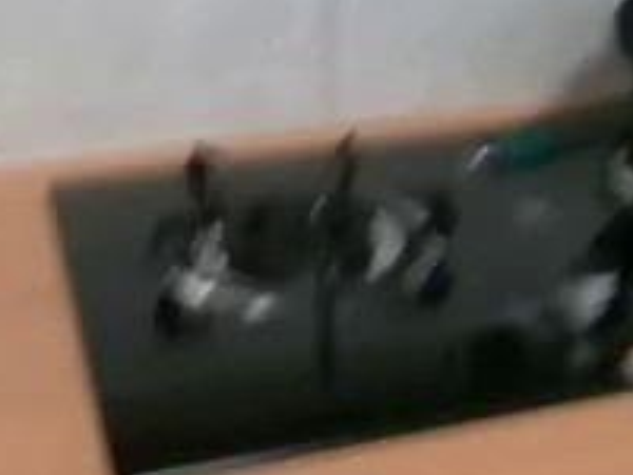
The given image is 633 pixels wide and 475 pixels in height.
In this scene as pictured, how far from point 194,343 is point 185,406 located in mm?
65

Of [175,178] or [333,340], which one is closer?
[333,340]

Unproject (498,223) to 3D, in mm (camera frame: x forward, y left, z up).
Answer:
(800, -137, 10)

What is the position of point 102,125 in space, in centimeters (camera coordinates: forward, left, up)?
(94.3, 19.6, 10.1)

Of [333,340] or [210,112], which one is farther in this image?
[210,112]

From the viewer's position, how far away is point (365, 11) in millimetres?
977

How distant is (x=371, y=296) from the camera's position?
2.288 ft

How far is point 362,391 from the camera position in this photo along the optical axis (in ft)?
1.99

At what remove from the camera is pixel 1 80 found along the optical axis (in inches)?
35.26

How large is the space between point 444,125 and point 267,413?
490 millimetres

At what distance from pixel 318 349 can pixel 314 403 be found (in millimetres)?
53

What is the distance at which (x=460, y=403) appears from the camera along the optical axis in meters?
0.60

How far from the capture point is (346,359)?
2.087 ft

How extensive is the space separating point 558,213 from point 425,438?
0.31 meters

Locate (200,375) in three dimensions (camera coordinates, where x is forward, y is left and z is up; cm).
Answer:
(61.8, 7.1, -8.3)

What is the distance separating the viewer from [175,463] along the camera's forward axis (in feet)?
1.78

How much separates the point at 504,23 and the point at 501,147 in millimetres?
166

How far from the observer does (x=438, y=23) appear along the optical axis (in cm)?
100.6

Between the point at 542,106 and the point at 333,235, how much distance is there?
0.41 metres

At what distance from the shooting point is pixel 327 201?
77.7cm
